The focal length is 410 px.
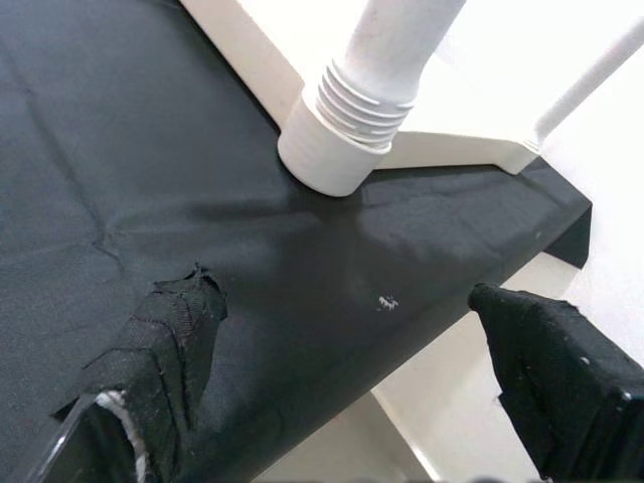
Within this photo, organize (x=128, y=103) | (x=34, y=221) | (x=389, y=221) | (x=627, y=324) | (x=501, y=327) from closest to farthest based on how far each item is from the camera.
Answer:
(x=501, y=327)
(x=34, y=221)
(x=128, y=103)
(x=389, y=221)
(x=627, y=324)

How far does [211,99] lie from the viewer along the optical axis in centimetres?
23.8

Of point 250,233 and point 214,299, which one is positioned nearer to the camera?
point 214,299

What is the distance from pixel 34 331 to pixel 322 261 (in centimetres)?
11.3

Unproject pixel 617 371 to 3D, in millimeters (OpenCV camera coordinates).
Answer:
(46, 21, 64)

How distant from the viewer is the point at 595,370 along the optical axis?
0.214 feet

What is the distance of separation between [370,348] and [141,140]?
138 millimetres

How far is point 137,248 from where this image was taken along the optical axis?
145 mm

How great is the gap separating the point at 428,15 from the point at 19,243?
0.168 metres

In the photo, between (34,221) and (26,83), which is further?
(26,83)

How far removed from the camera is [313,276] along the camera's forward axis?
0.181 meters

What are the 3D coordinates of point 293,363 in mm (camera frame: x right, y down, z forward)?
(-12, 45, 146)

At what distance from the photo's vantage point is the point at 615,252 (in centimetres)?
60.8

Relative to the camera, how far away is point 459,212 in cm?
30.7

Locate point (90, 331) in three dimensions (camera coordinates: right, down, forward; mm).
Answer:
(-69, 27, 118)

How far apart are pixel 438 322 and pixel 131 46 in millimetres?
231

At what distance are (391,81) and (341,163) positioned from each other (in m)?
0.046

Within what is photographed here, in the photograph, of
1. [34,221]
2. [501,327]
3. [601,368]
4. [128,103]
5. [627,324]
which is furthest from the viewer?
[627,324]

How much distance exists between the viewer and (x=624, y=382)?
0.062m

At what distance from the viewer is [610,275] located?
617mm

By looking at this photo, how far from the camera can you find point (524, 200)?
413mm

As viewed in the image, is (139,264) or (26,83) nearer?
(139,264)

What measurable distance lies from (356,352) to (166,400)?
0.105 metres
